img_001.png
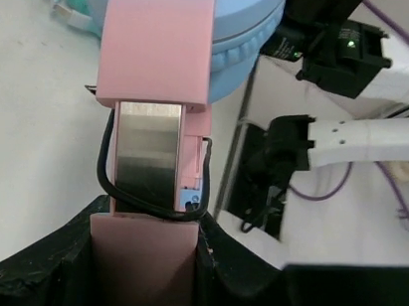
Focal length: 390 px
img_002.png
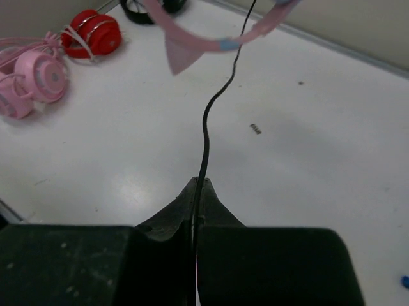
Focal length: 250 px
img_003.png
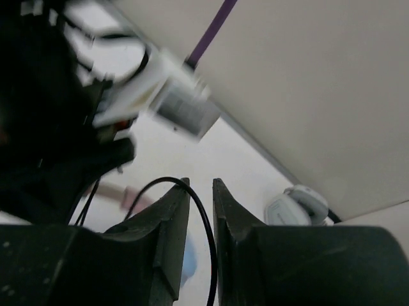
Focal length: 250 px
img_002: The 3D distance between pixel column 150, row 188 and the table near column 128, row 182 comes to 1.8 in.
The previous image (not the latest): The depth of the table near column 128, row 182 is 18.3 in.
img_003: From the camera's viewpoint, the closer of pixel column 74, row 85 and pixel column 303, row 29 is pixel column 74, row 85.
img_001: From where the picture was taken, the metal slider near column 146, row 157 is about 3.9 in away.
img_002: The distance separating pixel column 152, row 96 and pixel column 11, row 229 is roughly 21.8 in.
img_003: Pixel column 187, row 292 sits 17.1 in from the camera.
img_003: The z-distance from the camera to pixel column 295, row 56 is 22.0 in.
